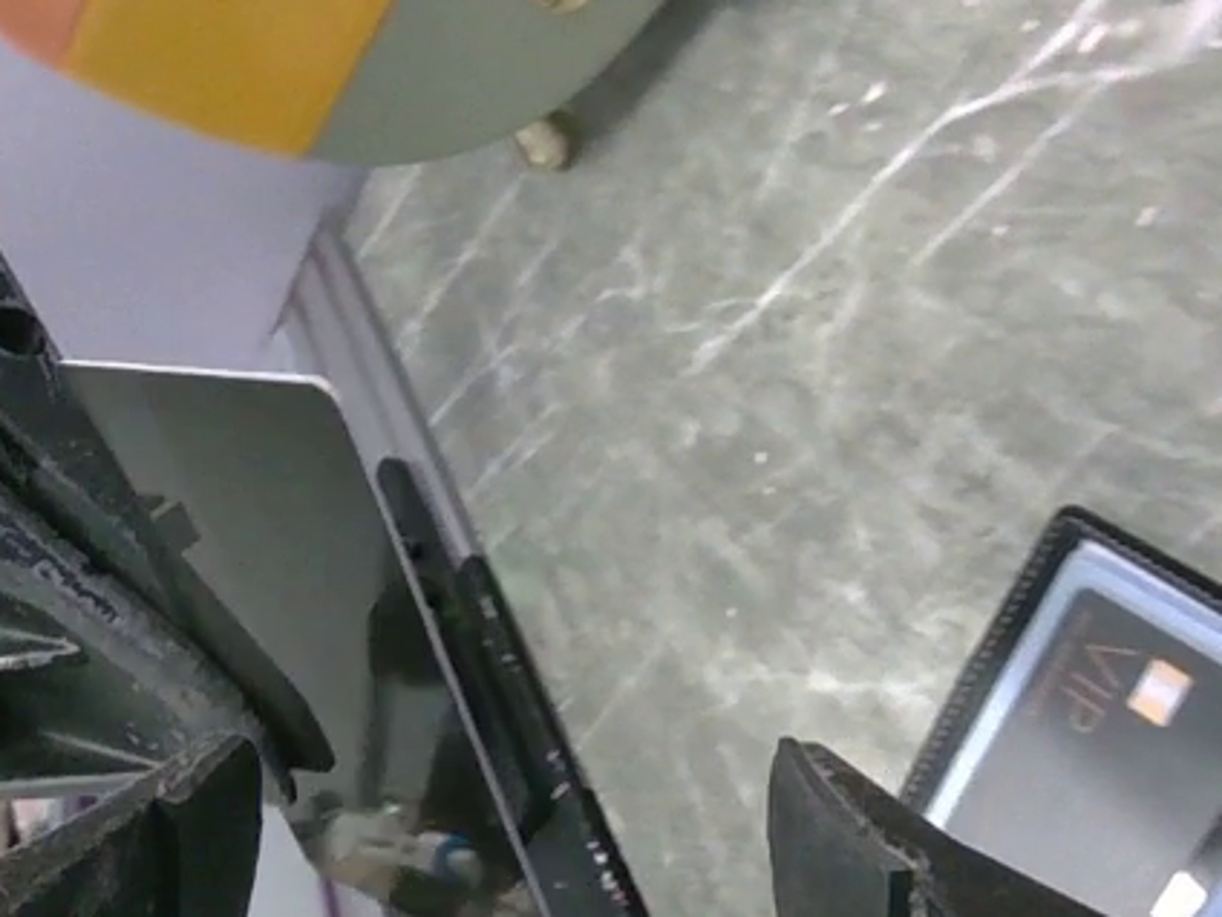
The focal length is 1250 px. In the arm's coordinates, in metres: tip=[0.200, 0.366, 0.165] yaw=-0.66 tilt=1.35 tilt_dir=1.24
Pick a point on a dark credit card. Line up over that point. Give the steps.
Dark credit card: at (1136, 756)
Where the gripper would land: (1185, 843)
Offset right in the picture ~ -0.007 m
Offset up in the picture ~ 0.017 m
Picture right, in the arm's axes = (cos(yaw), sin(yaw)) = (cos(-0.66), sin(-0.66)) = (0.790, -0.613)
Picture up, in the arm's axes = (-sin(yaw), cos(yaw)) = (0.613, 0.790)
Move = offset right * picture right + offset up * picture up = -0.007 * (0.790, -0.613) + 0.017 * (0.613, 0.790) = (0.005, 0.018) m
Target = tip + move = (0.200, 0.366) + (0.005, 0.018) = (0.205, 0.384) m
Distance to move = sqrt(0.005**2 + 0.018**2) = 0.019 m
Lined up before moving (within 0.02 m)? 0.019 < 0.02, so yes
